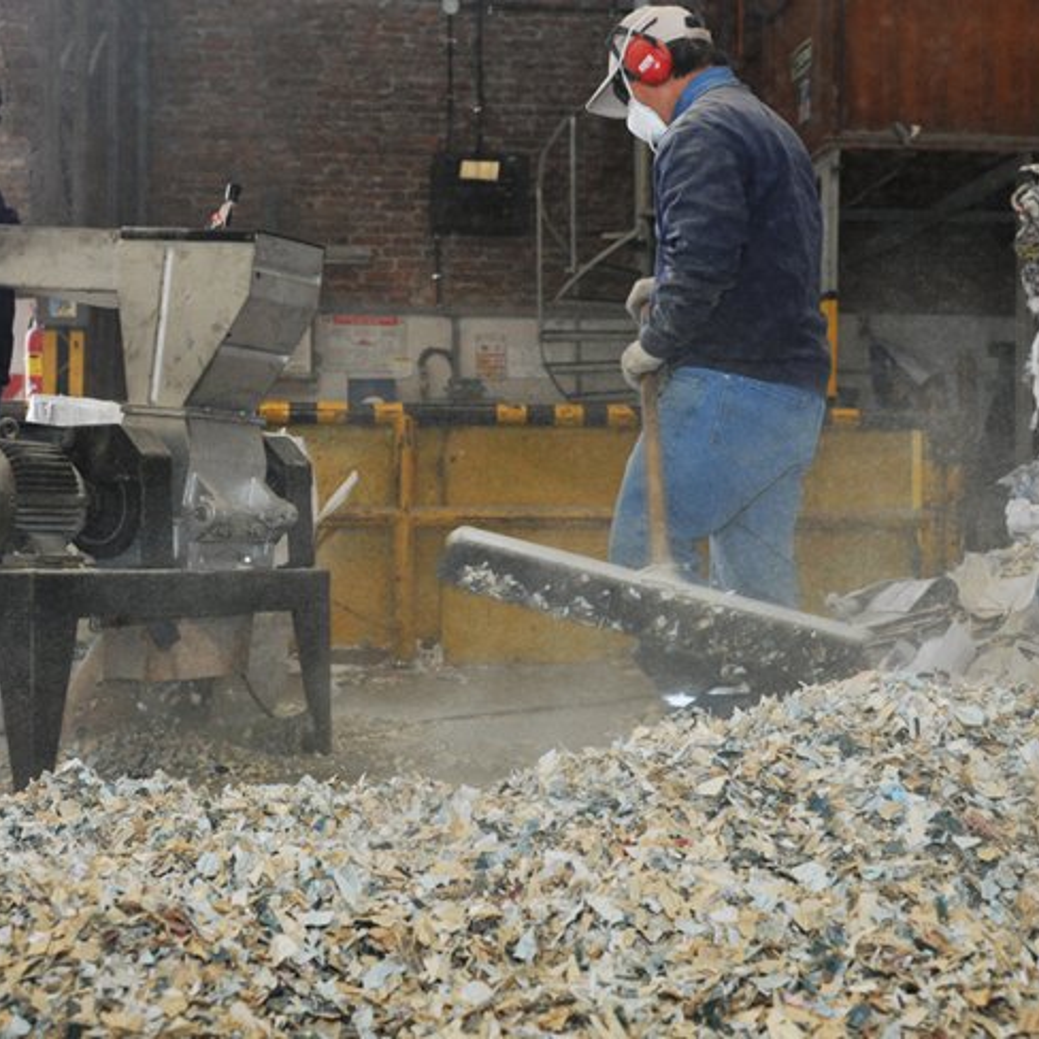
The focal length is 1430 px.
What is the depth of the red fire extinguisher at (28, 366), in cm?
709.8
